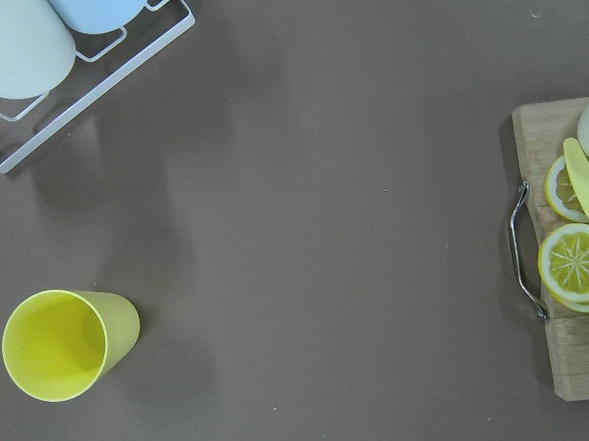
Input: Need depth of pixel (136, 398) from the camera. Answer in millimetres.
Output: 379 millimetres
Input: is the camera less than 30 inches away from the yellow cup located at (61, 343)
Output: yes
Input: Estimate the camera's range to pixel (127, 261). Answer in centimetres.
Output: 38.9 centimetres
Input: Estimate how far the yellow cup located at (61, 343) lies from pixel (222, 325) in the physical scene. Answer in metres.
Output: 0.129 metres
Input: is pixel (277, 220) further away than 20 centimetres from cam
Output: yes
